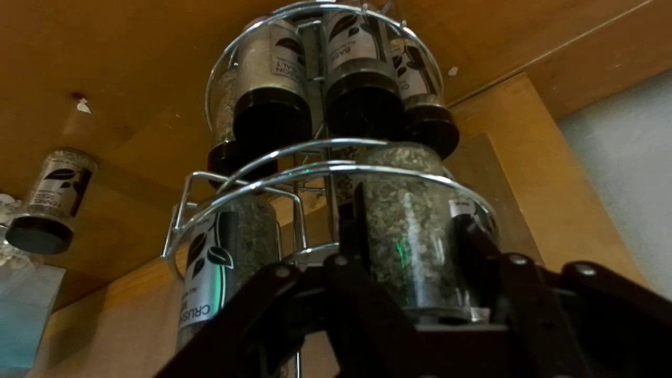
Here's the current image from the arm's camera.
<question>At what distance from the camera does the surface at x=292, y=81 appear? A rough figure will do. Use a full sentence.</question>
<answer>Looking through the camera, the surface at x=292, y=81 is about 231 mm away.</answer>
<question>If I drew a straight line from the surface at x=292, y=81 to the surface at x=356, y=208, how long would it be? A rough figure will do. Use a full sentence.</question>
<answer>The vector from the surface at x=292, y=81 to the surface at x=356, y=208 has a length of 98 mm.</answer>
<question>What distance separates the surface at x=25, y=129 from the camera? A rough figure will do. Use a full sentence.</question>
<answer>The range from the camera to the surface at x=25, y=129 is 345 mm.</answer>
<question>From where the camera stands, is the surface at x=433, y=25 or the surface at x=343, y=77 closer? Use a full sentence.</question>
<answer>Of the surface at x=433, y=25 and the surface at x=343, y=77, nearest the camera position is the surface at x=343, y=77.</answer>
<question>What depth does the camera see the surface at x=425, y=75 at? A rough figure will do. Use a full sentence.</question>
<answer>The camera depth at the surface at x=425, y=75 is 260 mm.</answer>
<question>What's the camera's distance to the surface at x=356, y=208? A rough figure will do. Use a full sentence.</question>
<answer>The surface at x=356, y=208 appears at a camera distance of 178 mm.</answer>
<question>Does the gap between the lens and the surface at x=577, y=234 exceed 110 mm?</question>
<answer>yes</answer>
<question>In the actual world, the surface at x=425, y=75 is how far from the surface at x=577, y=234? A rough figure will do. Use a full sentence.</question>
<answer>distance from the surface at x=425, y=75 to the surface at x=577, y=234 is roughly 147 mm</answer>
